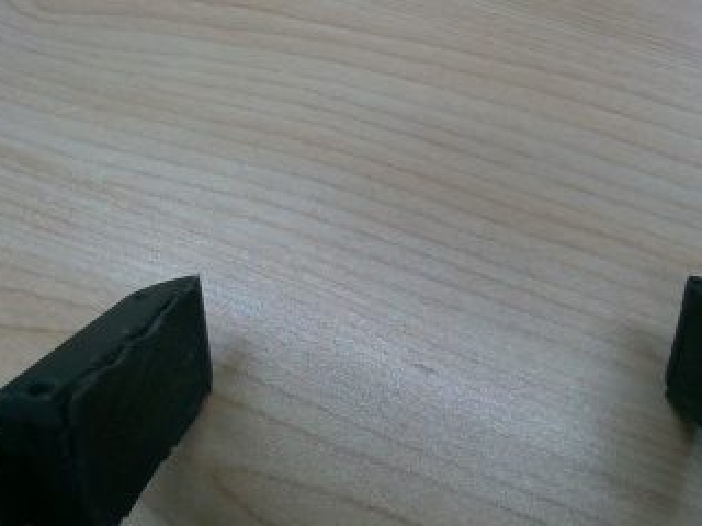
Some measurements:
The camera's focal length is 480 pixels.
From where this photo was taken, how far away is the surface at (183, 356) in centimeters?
7.8 cm.
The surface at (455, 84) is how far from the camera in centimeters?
13.0 cm.
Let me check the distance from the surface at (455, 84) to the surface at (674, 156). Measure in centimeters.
6.0 cm.
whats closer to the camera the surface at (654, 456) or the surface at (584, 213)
The surface at (654, 456).
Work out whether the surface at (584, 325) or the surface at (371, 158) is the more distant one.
The surface at (371, 158).
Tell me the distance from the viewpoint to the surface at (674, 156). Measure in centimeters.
11.3 cm.
